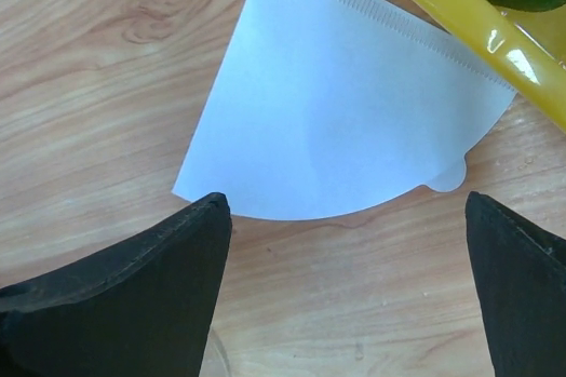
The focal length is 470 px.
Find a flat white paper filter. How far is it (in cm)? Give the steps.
Position in the image: (338, 108)
Opposite edges: (220, 67), (465, 161)
Size in the image = sqrt((465 - 220)^2 + (161 - 67)^2) = 262 px
True size: about 11.1 cm
Depth = focal length * true size / size in the image = 470 * 11.1 / 262 = 19.9 cm
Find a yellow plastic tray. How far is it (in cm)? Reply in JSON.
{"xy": [543, 97], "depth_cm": 12.1}
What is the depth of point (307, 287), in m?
0.213
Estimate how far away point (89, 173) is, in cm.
22.0
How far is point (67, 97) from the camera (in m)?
0.214
